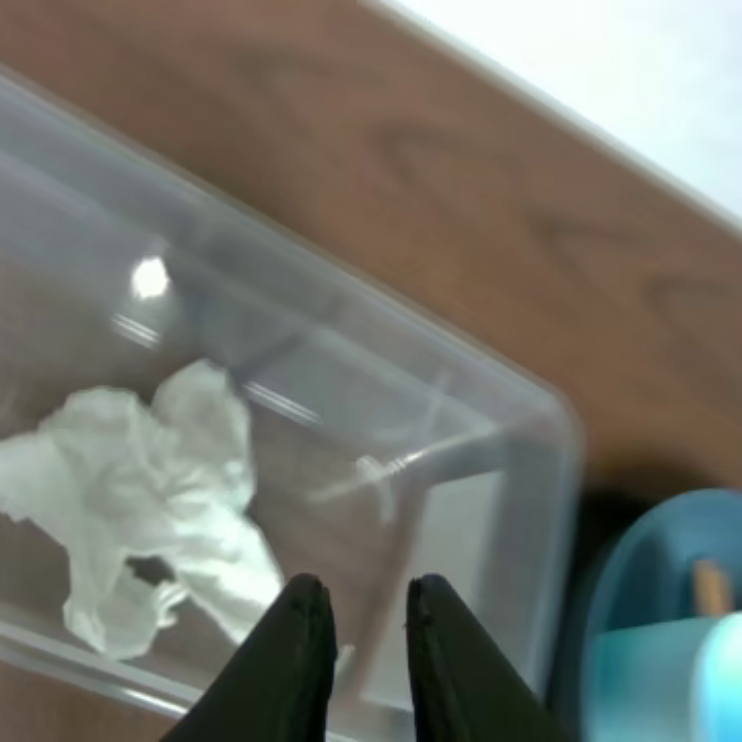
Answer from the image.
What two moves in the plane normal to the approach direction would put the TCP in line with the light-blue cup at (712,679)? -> right: 12.7 cm, down: 13.2 cm
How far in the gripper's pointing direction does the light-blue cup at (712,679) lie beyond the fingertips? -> approximately 9.6 cm
